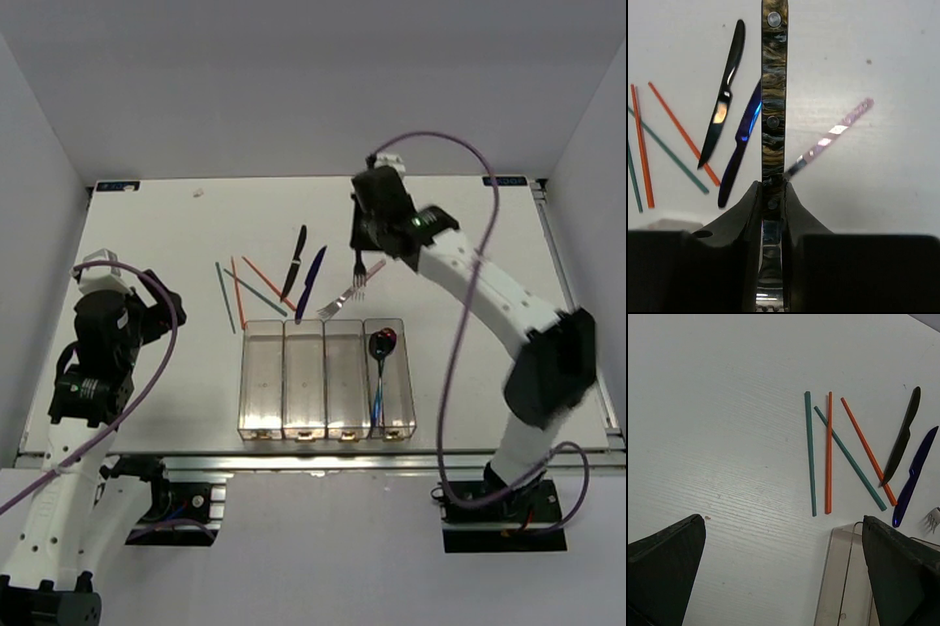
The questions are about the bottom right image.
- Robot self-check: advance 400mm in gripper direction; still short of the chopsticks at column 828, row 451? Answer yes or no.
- No.
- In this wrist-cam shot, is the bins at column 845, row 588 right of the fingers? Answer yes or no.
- Yes.
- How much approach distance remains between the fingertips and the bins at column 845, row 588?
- About 5.7cm.
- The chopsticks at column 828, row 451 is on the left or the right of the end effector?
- I'd say right.
